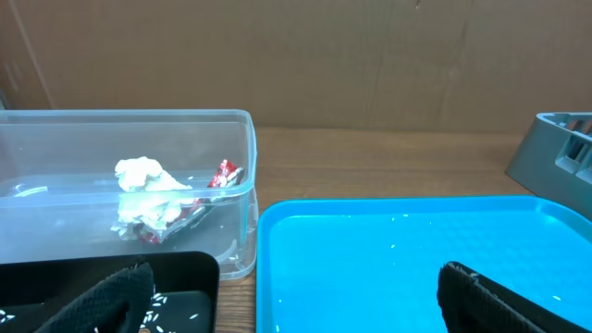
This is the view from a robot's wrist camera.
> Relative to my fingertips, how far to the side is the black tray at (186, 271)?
Probably 9.7 centimetres left.
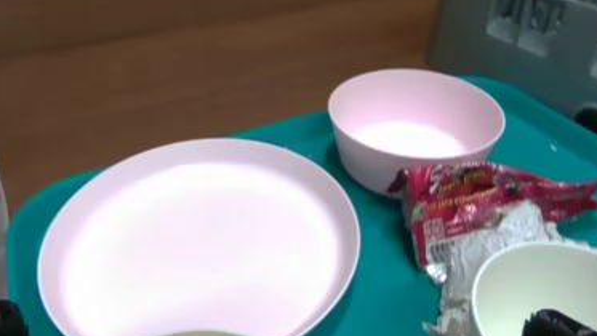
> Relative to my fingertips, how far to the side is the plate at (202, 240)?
Probably 4.6 centimetres left.
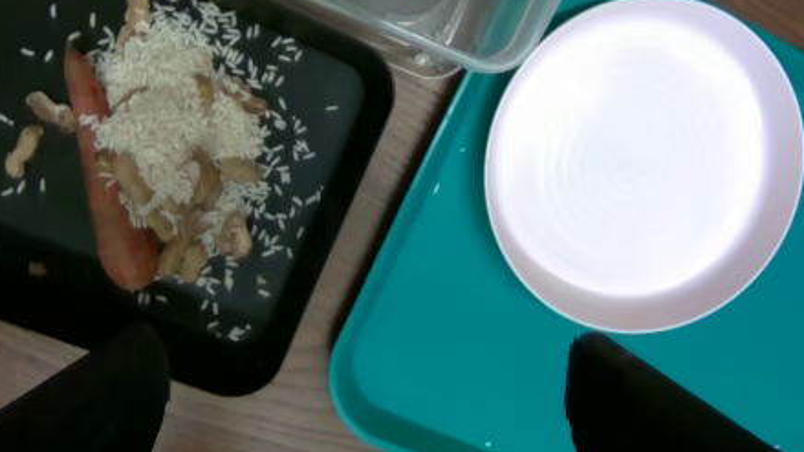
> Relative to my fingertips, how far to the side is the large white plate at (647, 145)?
Probably 15.9 centimetres right.
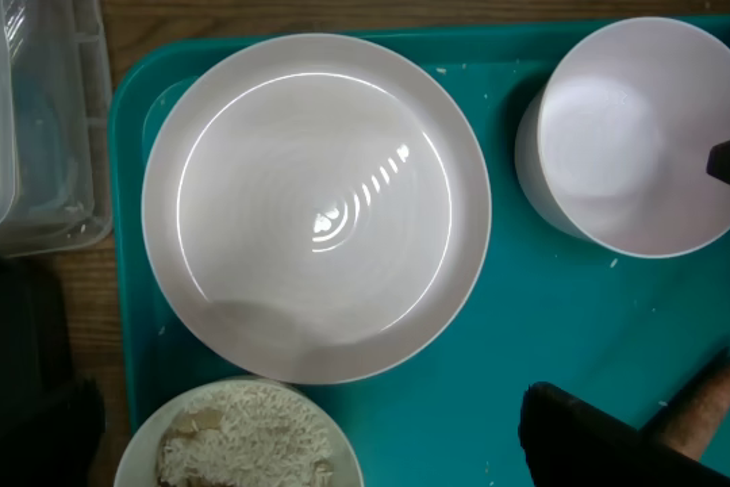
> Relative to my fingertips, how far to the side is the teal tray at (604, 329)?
Probably 17.7 centimetres right.
